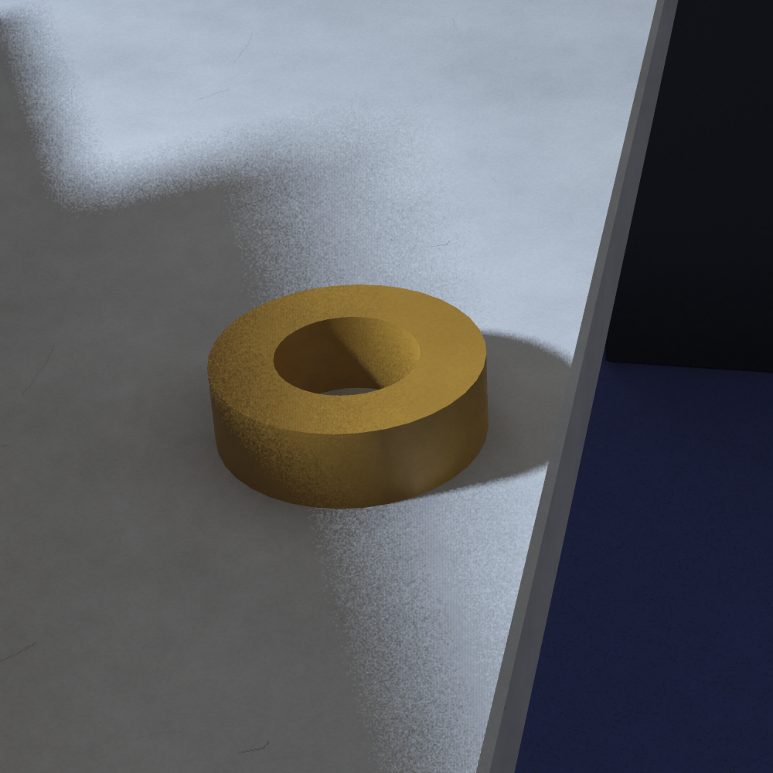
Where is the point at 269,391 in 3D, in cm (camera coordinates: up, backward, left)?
(-0.1, -42.6, 2.5)

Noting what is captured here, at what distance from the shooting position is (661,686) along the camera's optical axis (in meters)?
1.51

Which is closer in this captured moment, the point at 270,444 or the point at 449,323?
the point at 270,444

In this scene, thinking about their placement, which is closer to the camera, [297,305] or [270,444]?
[270,444]

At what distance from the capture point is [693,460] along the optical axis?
175.7 cm

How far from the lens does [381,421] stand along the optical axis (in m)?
0.41

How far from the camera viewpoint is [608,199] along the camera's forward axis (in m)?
0.53

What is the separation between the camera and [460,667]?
14.88 inches

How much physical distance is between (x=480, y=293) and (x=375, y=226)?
0.04m

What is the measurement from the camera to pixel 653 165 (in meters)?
1.77

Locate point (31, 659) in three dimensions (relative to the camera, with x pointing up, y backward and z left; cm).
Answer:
(-5.2, -38.6, 6.8)

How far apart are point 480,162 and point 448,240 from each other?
0.144 feet

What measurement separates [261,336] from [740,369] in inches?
57.71

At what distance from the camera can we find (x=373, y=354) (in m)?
0.45

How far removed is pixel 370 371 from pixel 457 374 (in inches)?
1.37

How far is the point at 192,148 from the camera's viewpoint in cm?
56.9

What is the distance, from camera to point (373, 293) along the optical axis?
458 mm

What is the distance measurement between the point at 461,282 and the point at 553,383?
0.05 metres

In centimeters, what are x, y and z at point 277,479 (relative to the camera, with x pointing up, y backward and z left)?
(-2.0, -42.3, 2.3)

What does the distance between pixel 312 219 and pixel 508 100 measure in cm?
8.7
